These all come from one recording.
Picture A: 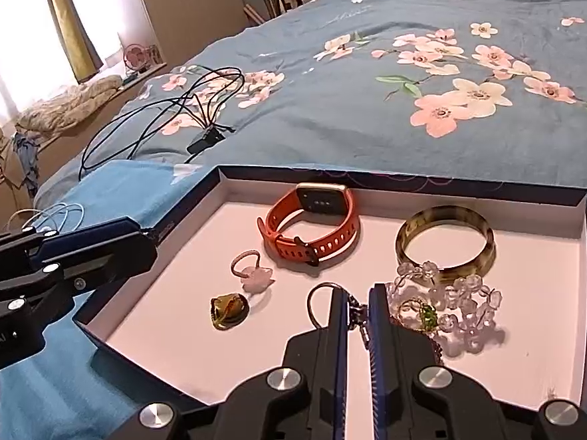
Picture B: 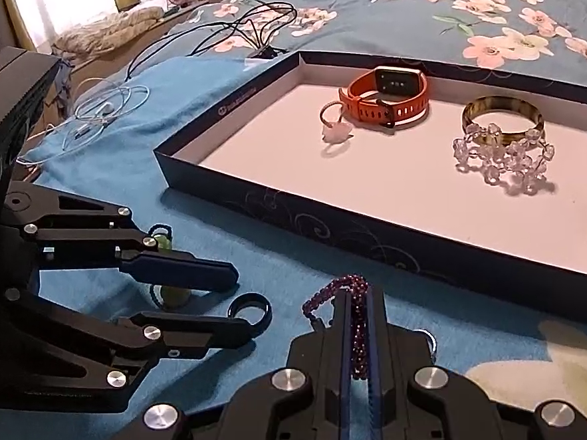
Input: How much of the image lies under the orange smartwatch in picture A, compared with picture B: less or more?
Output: less
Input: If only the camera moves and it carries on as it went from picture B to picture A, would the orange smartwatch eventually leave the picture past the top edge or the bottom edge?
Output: the bottom edge
